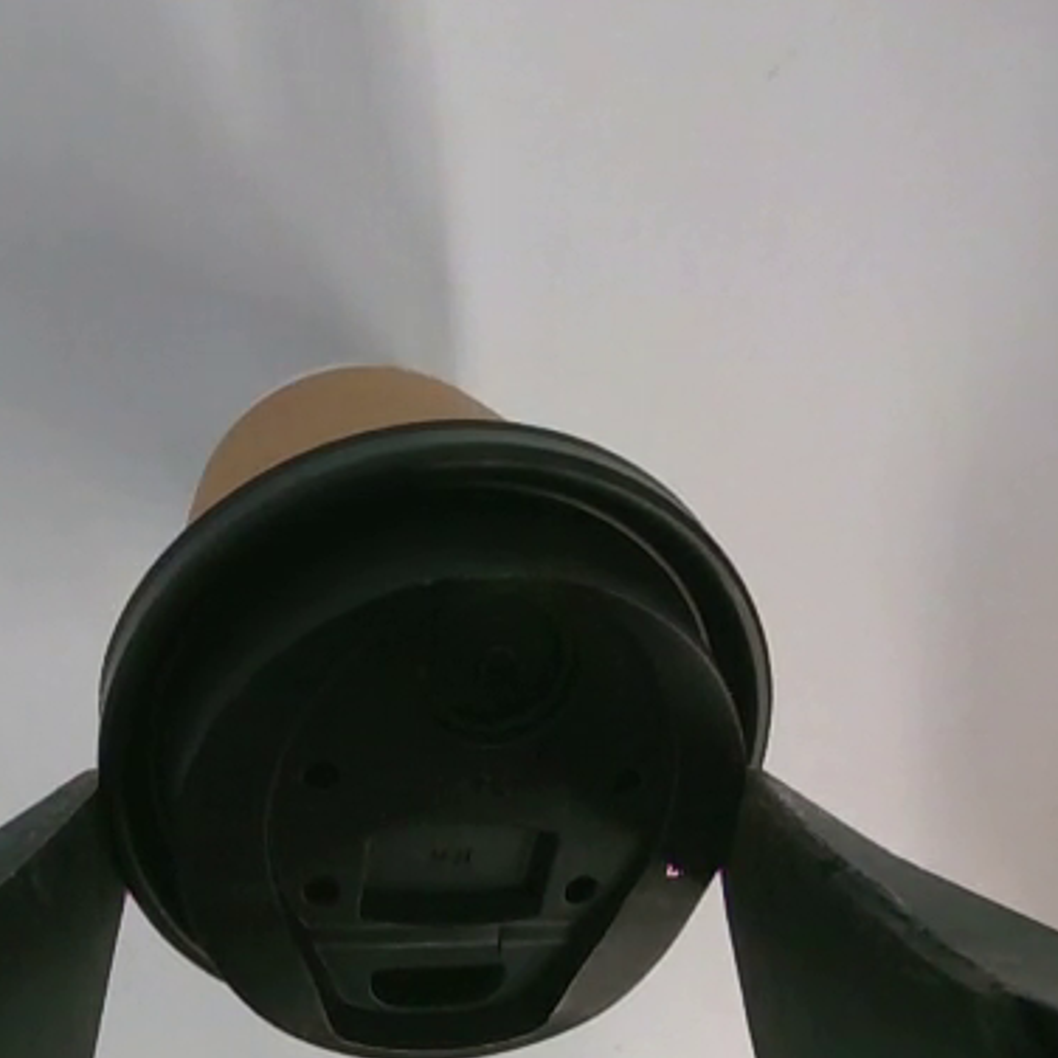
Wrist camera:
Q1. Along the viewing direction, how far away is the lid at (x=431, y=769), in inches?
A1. 5.0 in

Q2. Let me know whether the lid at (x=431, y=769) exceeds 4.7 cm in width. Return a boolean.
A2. true

